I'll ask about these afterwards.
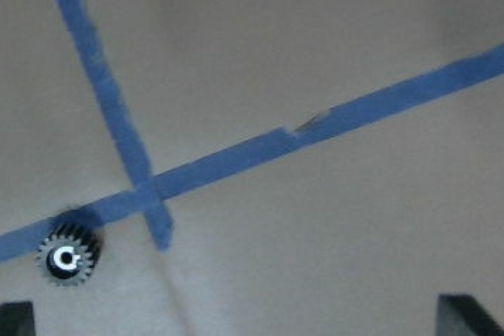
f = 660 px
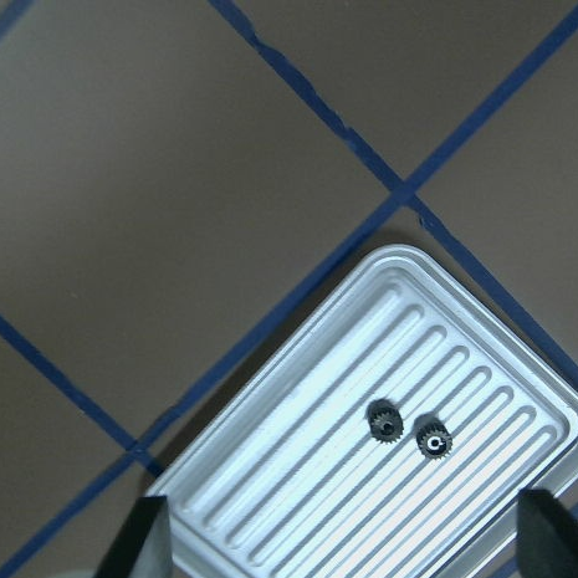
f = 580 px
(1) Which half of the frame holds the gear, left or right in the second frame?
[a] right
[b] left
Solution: [a] right
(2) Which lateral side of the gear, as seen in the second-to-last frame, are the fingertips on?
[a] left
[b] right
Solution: [b] right
